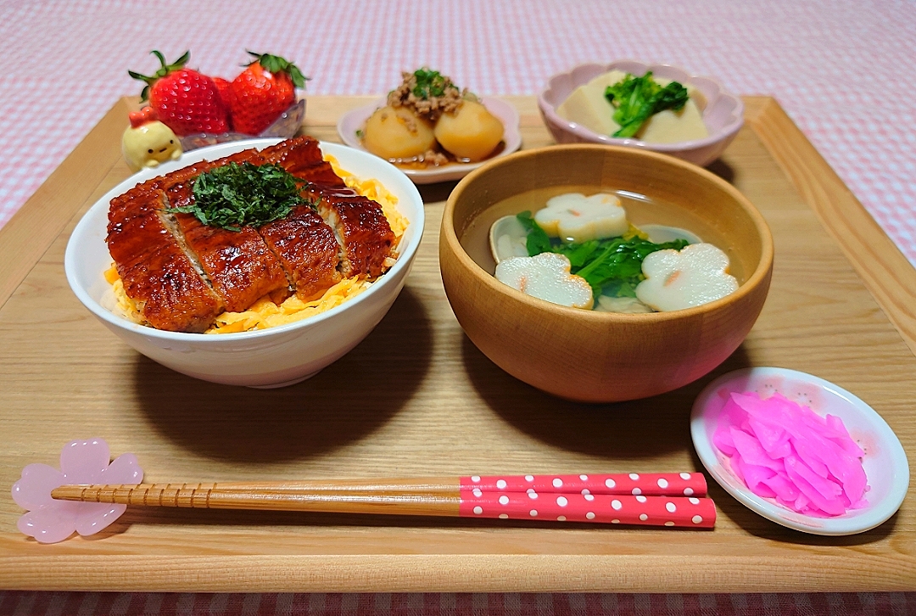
Check whether the wooden soup bowl at pixel (601, 334) measures more than 9 inches from side to side. (Y/N) N
Along the viewing direction, how far away is the wooden soup bowl at pixel (601, 334)? Reply in plain English. The camera sees the wooden soup bowl at pixel (601, 334) at a depth of 10.0 inches.
I need the length of the bowl of eel rice at pixel (245, 263). Reply in plain English. The true length of the bowl of eel rice at pixel (245, 263), not its pixel size, is 5.4 inches.
